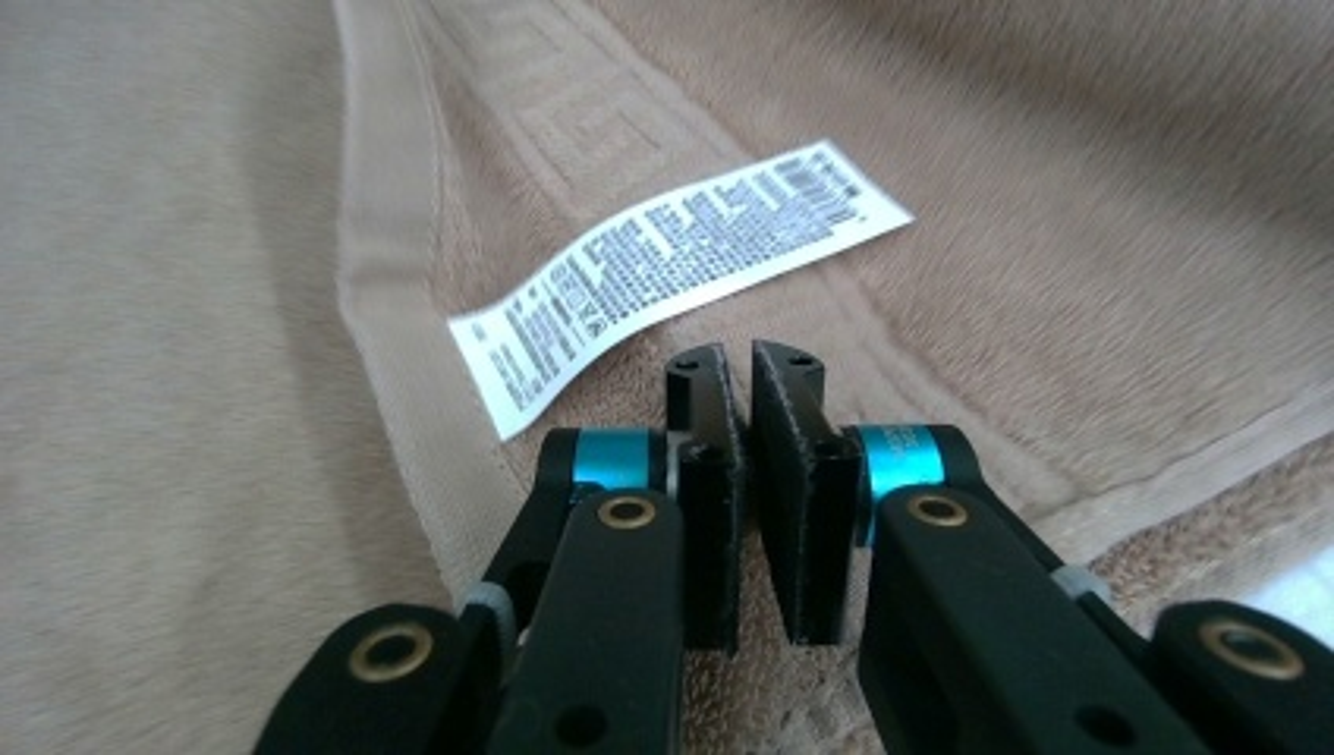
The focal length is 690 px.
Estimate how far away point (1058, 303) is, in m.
0.16
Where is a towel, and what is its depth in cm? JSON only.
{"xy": [1102, 202], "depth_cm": 16.8}
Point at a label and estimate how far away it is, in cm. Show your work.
Location: (678, 275)
Endpoints: (473, 375), (857, 167)
Span in the image = sqrt((857 - 473)^2 + (375 - 167)^2) = 437 px
Actual span: about 11.5 cm
Distance = focal length * actual span / span in the image = 690 * 11.5 / 437 = 18.2 cm
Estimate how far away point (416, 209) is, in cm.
18.4
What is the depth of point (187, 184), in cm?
18.7
